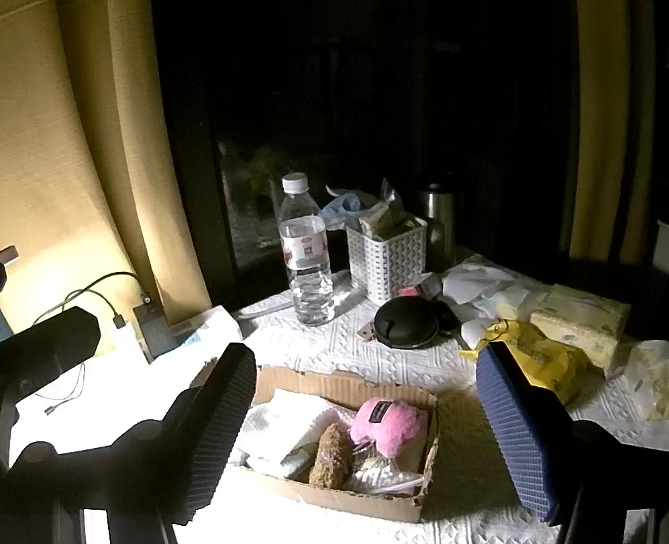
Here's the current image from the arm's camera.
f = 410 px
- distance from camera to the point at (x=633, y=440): 36 centimeters
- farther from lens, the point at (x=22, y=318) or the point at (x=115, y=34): the point at (x=22, y=318)
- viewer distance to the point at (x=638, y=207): 79 centimeters
